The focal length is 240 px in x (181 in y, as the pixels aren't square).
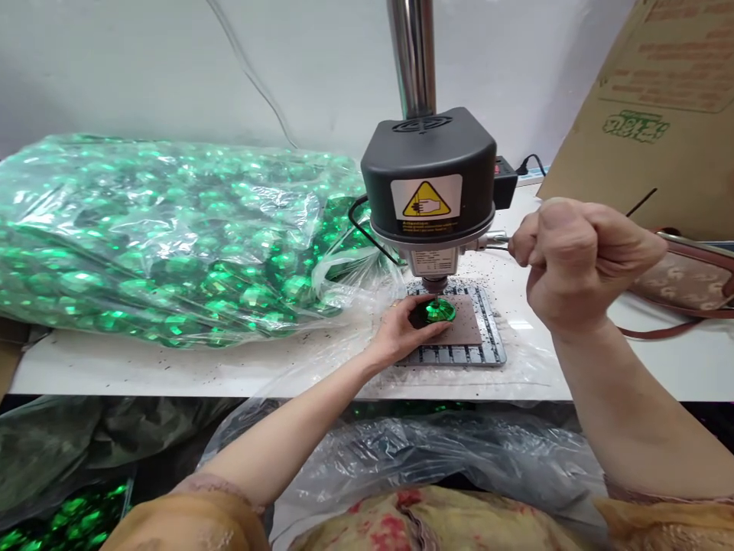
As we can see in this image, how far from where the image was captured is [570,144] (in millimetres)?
460

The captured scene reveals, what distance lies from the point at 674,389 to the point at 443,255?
1.539ft

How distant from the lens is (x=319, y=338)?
448 mm

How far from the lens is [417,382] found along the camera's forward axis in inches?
13.58

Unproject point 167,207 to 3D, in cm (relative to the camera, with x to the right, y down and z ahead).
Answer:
(-31.8, -14.4, 41.2)

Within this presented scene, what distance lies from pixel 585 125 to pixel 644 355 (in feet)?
1.781

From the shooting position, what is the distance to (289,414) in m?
0.272

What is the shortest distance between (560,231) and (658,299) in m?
0.420

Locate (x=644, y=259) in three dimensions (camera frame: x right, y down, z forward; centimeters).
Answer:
(14.1, -1.1, 11.0)

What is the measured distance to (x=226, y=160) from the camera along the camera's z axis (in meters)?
0.523

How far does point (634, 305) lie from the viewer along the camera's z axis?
34.7 cm

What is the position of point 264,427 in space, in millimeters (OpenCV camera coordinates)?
(-108, 216, 266)

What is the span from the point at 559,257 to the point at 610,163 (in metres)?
0.520

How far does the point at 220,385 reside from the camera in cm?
42.9

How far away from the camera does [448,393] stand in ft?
1.064

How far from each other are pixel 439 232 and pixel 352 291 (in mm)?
259

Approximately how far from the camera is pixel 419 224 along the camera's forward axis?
0.489 ft
